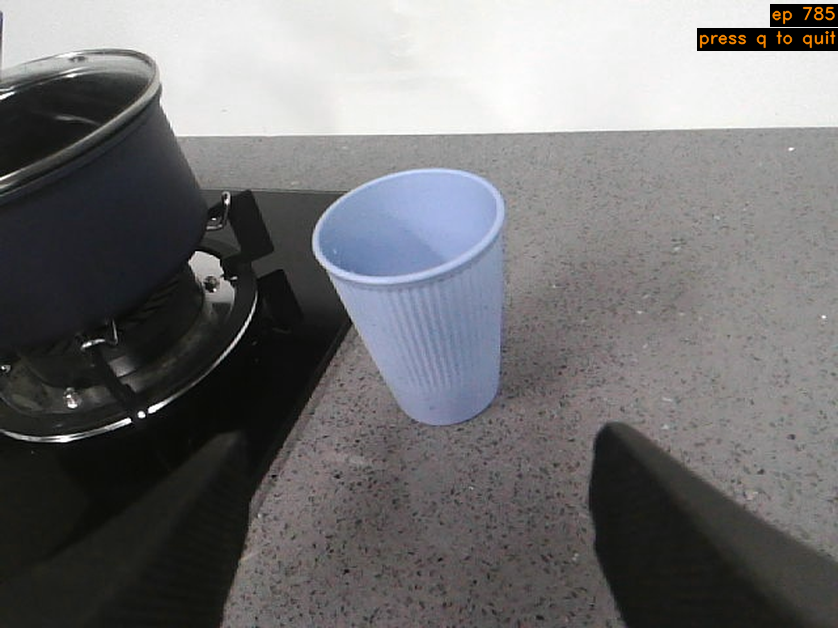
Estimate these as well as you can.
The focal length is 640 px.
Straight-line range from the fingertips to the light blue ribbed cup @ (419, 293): 132 millimetres.
